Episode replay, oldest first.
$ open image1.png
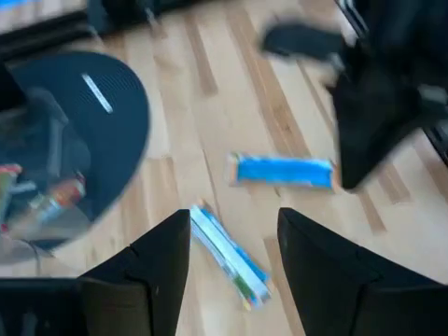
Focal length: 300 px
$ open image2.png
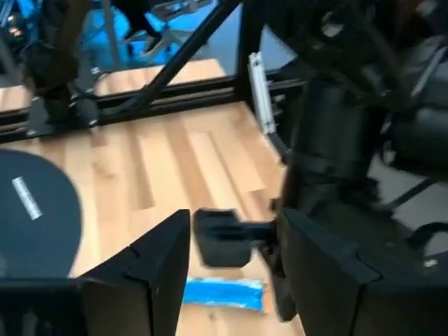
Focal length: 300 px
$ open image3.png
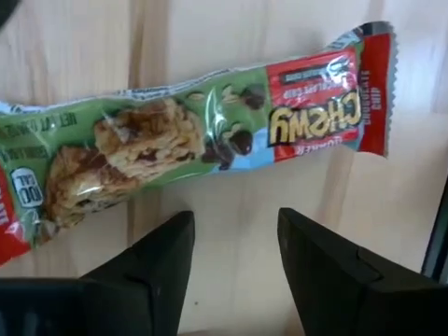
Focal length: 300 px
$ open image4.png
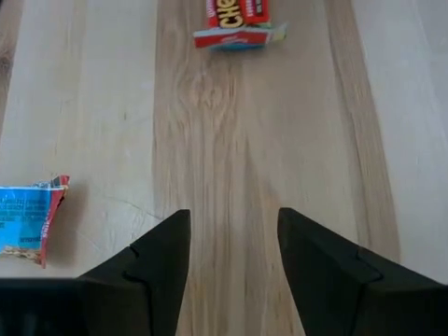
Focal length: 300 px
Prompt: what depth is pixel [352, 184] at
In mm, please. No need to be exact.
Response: Close to 135 millimeters.

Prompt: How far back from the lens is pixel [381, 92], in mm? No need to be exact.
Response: It's about 145 millimeters away.

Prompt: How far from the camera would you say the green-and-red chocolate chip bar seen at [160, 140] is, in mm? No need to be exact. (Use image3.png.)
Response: Estimated at 82 millimeters.

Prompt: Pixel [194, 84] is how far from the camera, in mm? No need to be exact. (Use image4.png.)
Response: I'd say 156 millimeters.

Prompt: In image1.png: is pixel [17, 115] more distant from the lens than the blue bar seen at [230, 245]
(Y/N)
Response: Y.

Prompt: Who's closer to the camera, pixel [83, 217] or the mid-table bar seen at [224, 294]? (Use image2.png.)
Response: The mid-table bar seen at [224, 294] is in front.

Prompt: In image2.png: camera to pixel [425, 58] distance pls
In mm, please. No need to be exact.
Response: Estimated at 171 millimeters.

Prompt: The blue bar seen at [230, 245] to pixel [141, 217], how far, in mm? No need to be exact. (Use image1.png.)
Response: About 125 millimeters, straight-line.

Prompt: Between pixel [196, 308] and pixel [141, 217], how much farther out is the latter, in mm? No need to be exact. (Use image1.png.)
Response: Around 55 millimeters, I think.

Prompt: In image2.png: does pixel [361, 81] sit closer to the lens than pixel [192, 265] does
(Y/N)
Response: Y.

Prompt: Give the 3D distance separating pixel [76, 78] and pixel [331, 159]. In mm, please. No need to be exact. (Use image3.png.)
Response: That's roughly 84 millimeters.

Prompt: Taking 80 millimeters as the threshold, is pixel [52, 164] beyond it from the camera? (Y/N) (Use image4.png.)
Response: Y.

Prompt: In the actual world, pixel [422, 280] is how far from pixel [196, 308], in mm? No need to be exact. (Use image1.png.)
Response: That's roughly 305 millimeters.

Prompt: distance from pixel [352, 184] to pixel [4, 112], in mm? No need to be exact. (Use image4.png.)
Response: roughly 186 millimeters

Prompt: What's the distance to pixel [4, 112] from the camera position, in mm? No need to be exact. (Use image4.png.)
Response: About 163 millimeters.

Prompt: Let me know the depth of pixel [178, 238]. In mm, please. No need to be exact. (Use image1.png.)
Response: I'd say 80 millimeters.

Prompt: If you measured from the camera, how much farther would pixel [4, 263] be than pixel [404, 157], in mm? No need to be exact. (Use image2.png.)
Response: Close to 200 millimeters.

